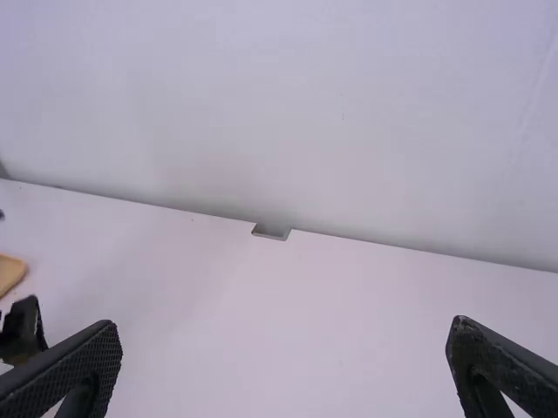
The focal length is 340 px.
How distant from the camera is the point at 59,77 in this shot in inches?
23.36

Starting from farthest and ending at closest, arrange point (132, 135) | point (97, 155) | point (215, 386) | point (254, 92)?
point (97, 155) → point (132, 135) → point (254, 92) → point (215, 386)

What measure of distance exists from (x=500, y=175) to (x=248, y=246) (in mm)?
374

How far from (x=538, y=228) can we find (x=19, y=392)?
1.856 feet

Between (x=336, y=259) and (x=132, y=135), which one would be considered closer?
(x=336, y=259)

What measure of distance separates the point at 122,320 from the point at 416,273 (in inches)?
16.61

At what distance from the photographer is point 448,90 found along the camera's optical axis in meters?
0.396

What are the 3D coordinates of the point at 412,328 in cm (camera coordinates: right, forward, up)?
(16.6, 42.4, -14.4)

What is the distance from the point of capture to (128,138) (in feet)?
2.063

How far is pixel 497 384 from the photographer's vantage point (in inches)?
2.90

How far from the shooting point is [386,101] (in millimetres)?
428

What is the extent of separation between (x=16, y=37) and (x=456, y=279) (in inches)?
31.40

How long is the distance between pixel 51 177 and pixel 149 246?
402 mm

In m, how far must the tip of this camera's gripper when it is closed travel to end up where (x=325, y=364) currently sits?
0.341

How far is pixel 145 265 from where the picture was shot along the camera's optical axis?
1.830 ft

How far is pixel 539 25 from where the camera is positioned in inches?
13.12

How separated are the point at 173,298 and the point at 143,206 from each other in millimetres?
263

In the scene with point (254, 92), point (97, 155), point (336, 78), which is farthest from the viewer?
point (97, 155)

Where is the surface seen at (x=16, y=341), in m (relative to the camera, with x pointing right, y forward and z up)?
(-0.208, 0.267, -0.102)

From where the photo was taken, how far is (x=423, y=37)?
372 mm

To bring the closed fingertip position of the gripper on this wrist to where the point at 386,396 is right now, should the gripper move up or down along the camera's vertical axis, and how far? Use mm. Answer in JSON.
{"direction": "down", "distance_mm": 163}

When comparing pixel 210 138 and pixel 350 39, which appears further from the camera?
pixel 210 138

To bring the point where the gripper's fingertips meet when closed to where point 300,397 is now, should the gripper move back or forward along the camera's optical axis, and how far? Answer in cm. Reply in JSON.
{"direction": "forward", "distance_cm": 27.8}

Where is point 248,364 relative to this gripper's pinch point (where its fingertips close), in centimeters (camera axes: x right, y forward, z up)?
(-3.8, 31.4, -14.7)

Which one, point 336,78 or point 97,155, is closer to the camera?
point 336,78

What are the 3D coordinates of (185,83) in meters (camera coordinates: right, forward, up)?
(-0.143, 0.513, 0.196)

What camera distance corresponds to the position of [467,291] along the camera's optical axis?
458 mm
